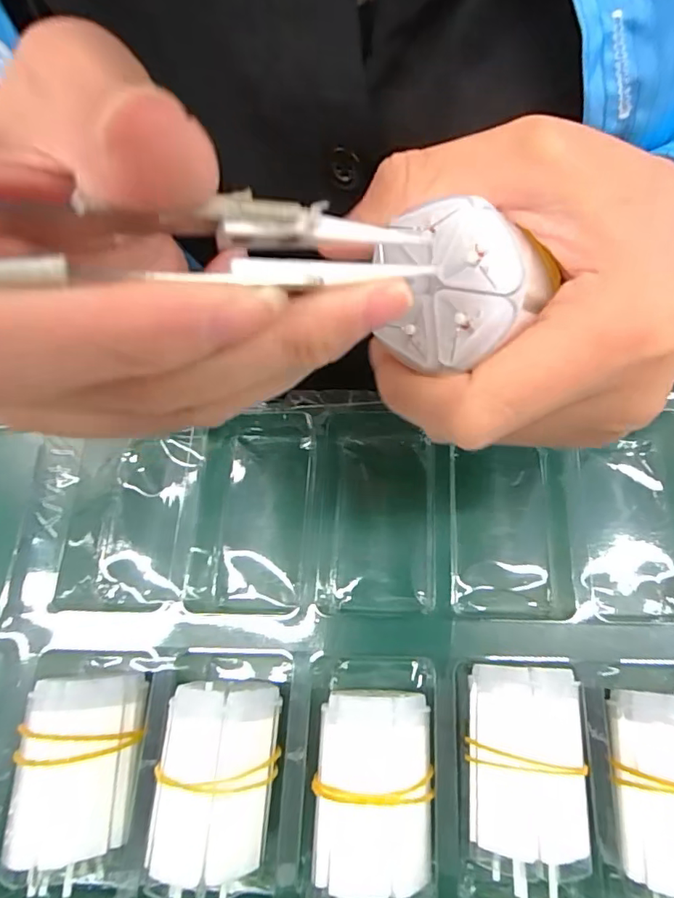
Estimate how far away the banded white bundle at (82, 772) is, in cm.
18.7
